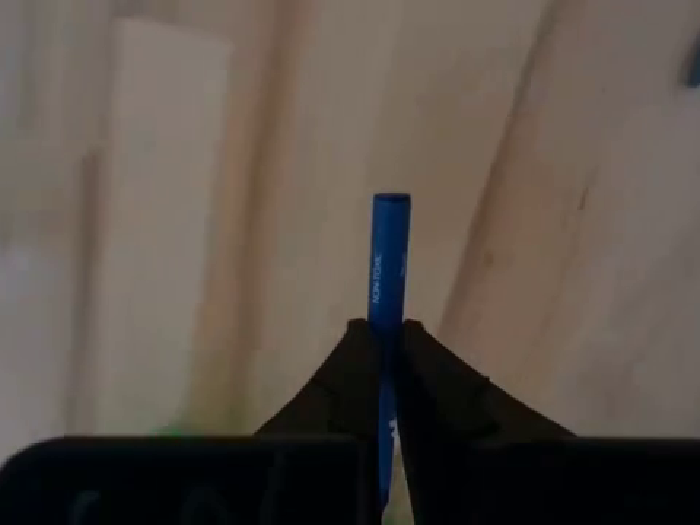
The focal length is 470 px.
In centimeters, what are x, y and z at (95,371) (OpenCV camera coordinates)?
(-11.4, 4.9, 21.0)

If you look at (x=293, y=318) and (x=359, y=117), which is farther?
(x=293, y=318)

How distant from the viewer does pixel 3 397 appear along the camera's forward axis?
225 mm

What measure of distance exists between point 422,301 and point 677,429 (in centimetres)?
10.6

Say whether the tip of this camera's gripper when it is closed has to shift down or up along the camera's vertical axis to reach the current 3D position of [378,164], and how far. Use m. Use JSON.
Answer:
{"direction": "up", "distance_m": 0.053}

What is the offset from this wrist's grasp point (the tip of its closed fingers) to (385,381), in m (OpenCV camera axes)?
(-0.002, 0.004, -0.012)

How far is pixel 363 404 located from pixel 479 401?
0.02m

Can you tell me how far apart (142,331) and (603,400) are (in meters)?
0.18

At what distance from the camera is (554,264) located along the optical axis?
0.528 feet

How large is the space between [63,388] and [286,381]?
110mm

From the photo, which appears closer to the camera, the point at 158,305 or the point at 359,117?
the point at 359,117

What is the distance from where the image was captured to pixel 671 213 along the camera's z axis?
150mm

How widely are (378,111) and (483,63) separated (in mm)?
35

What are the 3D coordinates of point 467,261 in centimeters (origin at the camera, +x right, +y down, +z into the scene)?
(4.1, 0.0, 16.6)

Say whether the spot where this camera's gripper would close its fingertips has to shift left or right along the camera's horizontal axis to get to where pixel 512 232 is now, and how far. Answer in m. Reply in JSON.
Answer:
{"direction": "right", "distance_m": 0.045}

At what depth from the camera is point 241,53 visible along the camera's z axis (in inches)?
6.13

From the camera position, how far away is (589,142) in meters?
0.15

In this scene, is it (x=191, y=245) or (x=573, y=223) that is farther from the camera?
(x=191, y=245)

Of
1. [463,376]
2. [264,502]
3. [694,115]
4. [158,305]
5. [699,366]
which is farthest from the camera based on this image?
[158,305]

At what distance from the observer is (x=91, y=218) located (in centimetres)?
18.5

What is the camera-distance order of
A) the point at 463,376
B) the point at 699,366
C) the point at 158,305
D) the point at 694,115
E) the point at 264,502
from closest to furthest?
the point at 264,502 < the point at 463,376 < the point at 694,115 < the point at 699,366 < the point at 158,305

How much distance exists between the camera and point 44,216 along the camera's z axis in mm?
189

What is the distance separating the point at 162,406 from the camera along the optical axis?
0.689 ft

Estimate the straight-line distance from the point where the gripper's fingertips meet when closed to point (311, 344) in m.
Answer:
0.08

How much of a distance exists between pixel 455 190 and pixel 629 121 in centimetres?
5.5

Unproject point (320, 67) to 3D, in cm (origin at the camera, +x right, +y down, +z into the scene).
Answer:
(-1.0, -6.3, 15.3)

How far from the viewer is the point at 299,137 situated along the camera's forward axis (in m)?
0.16
